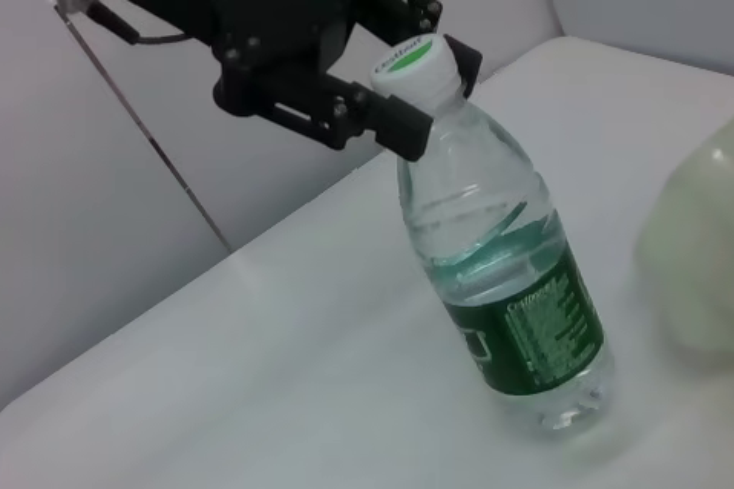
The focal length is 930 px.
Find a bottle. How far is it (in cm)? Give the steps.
Pixel: (478, 215)
Endpoints: (425, 267), (551, 204)
Apparent size = sqrt((551 - 425)^2 + (267 - 204)^2) = 141 px
Actual size: about 6.0 cm
Depth = focal length * actual size / apparent size = 930 * 6.0 / 141 = 39.6 cm
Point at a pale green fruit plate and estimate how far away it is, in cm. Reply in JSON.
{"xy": [720, 307], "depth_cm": 44.4}
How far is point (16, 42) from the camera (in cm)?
69.5
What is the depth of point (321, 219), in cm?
77.4
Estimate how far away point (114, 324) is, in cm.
82.4
